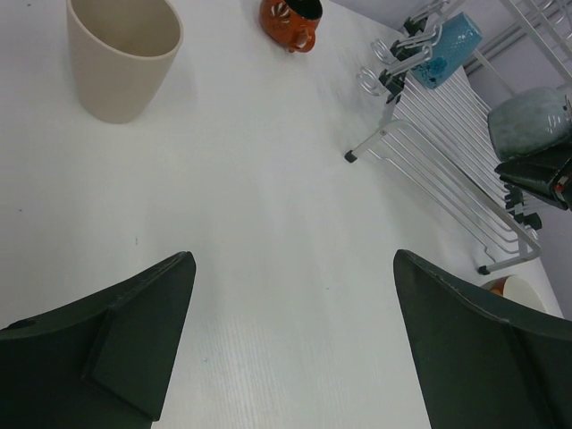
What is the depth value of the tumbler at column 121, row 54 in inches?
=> 9.3 in
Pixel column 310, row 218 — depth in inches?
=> 16.2 in
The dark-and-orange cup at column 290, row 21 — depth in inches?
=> 17.6 in
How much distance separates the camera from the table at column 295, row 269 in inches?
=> 14.8 in
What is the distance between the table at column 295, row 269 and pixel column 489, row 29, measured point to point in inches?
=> 29.7 in
